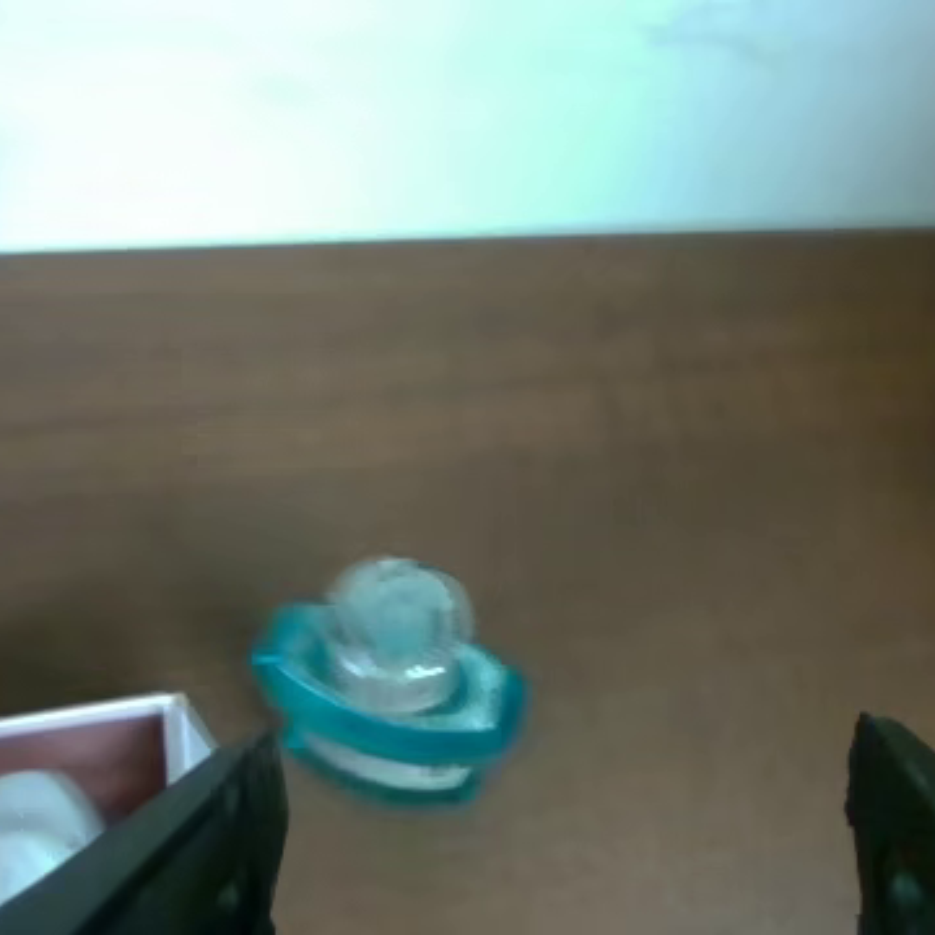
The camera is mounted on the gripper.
the teal bottle located at <396, 681> left/right of gripper: left
TCP approach offset of the teal bottle located at <396, 681>: 8.4 centimetres
